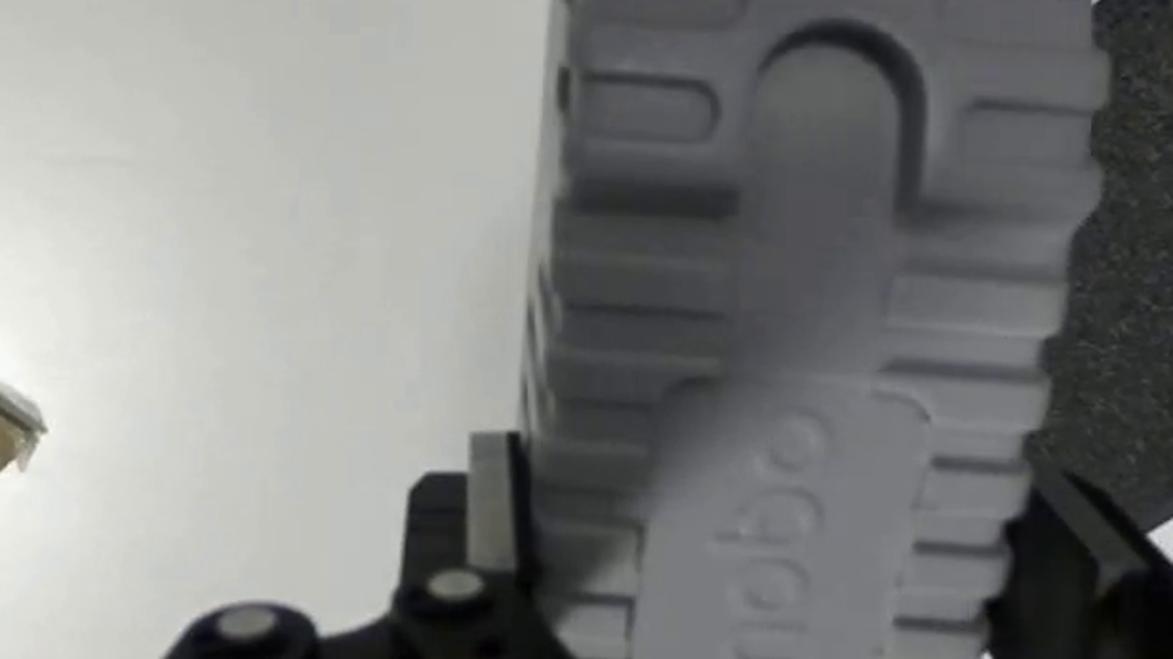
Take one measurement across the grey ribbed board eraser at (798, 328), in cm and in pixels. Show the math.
Physical size: about 5.3 cm
Endpoints: (532, 308), (1041, 348)
Size in pixels = sqrt((1041 - 532)^2 + (348 - 308)^2) = 511 px
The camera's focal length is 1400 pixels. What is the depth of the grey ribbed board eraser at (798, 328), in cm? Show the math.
Depth = focal length * physical size / size in pixels = 1400 * 5.3 / 511 = 14.5 cm
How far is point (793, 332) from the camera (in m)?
0.144
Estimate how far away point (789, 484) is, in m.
0.149
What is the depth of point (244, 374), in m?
0.290
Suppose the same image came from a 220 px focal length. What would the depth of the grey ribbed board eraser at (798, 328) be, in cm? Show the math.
Depth = focal length * physical size / size in pixels = 220 * 5.3 / 511 = 2.3 cm
